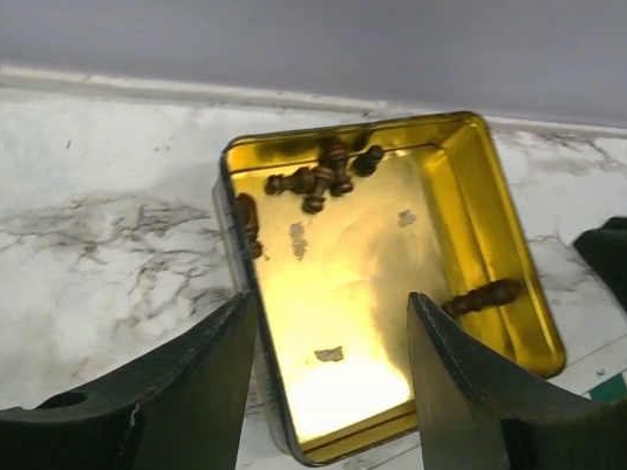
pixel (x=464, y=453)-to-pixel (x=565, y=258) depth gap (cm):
29.9
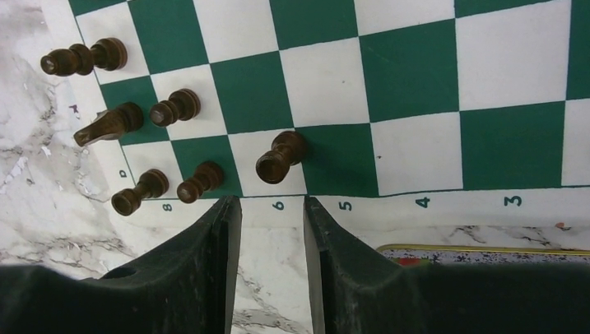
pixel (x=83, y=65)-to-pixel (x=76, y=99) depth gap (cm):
4.5
